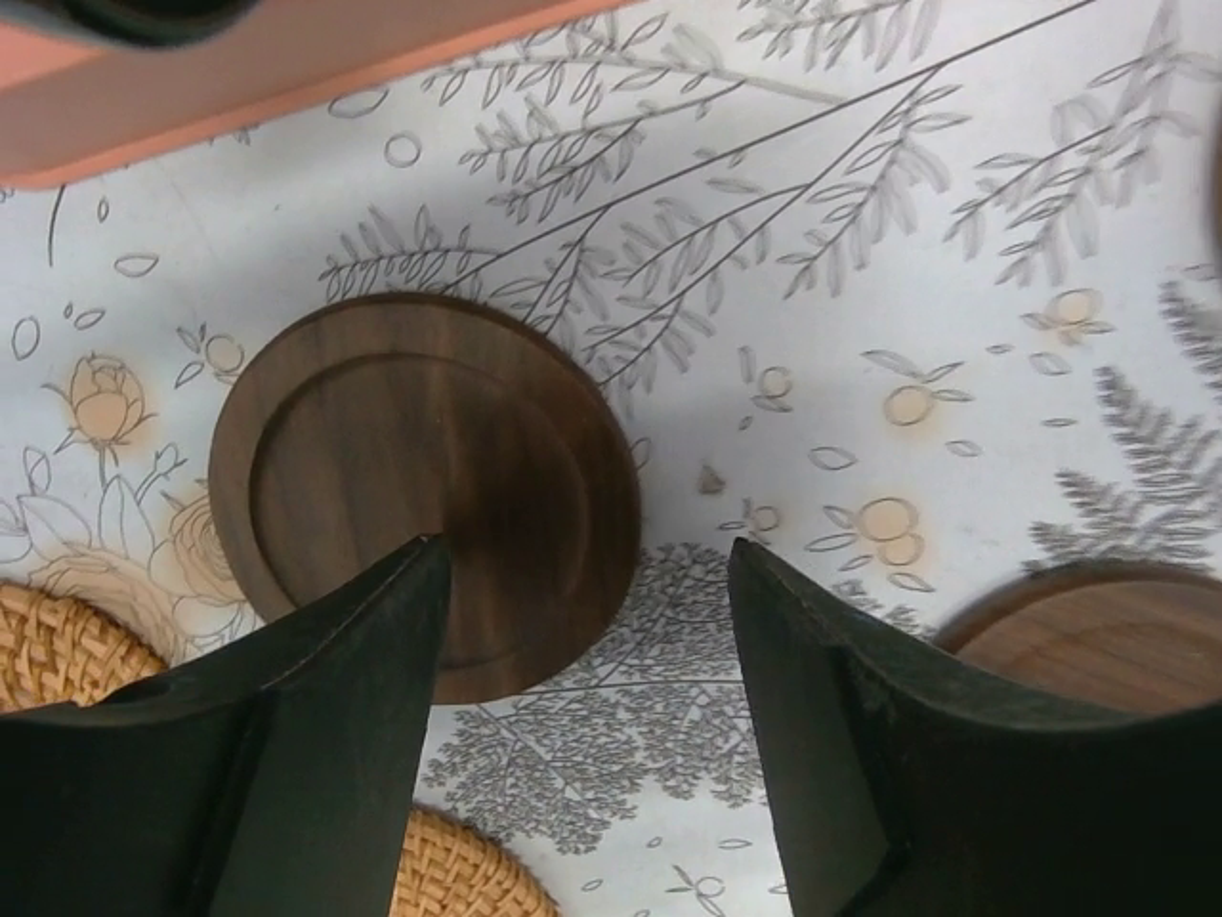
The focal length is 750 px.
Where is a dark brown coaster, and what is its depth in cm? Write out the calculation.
Pixel: (401, 415)
Endpoints: (232, 393), (627, 585)
Apparent size = √((627 - 232)² + (585 - 393)²) = 439 px
Real size ≈ 8.9 cm
Depth = focal length · real size / apparent size = 750 · 8.9 / 439 = 15.2 cm
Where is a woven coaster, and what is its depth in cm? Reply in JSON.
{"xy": [65, 650], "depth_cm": 16.9}
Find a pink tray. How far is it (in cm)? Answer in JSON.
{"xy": [86, 109], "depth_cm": 11.7}
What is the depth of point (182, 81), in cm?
11.7
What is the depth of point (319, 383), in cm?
14.5
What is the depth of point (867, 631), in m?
0.096
